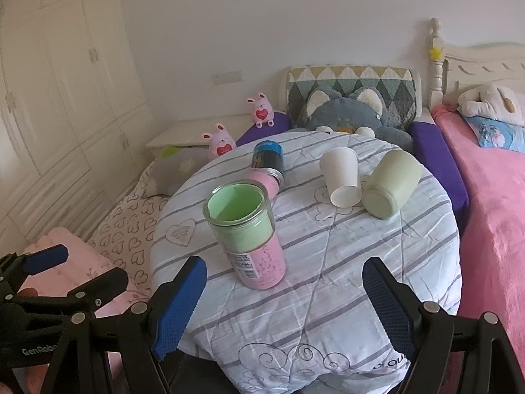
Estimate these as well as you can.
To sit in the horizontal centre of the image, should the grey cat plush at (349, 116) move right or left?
left
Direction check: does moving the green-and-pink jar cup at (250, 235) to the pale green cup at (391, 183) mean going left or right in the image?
right
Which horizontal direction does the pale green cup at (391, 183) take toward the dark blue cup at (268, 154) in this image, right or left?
left
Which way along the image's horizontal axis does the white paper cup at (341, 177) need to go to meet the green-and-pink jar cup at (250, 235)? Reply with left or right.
left
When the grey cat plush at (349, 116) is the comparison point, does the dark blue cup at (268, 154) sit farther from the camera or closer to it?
closer
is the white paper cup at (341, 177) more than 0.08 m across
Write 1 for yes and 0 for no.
0
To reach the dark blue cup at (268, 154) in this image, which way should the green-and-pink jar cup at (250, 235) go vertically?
up
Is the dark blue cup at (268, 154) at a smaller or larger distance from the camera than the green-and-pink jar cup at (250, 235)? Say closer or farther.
farther
